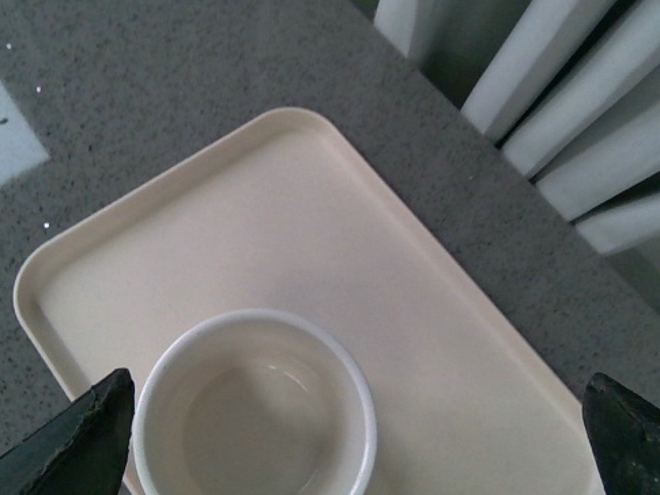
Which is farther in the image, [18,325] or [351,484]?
[18,325]

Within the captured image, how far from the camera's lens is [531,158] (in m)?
0.368

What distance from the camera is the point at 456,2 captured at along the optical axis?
14.64 inches

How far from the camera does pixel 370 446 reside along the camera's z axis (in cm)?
20.6

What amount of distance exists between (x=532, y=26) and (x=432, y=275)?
0.152m

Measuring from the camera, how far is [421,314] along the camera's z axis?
326 mm

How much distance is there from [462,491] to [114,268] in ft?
0.754

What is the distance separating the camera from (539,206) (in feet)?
1.226

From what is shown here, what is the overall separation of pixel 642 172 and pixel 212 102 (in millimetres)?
264

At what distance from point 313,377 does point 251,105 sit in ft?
0.611

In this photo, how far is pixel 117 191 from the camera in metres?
0.327

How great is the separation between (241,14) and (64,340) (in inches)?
10.21

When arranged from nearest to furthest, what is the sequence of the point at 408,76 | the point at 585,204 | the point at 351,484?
the point at 351,484 < the point at 585,204 < the point at 408,76

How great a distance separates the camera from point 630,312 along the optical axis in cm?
35.3

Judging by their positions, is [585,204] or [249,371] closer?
[249,371]

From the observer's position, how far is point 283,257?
32.6cm

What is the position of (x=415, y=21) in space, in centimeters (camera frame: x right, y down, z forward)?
(5.9, -15.7, 38.1)

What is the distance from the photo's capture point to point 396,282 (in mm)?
331

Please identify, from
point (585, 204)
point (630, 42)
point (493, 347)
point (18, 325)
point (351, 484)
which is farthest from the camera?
point (585, 204)

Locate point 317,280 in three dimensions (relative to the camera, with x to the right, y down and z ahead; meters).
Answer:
(-0.008, 0.020, 0.324)

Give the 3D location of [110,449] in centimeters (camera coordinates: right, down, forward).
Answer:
(-3.4, 3.2, 8.2)

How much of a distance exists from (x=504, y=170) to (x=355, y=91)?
0.117m
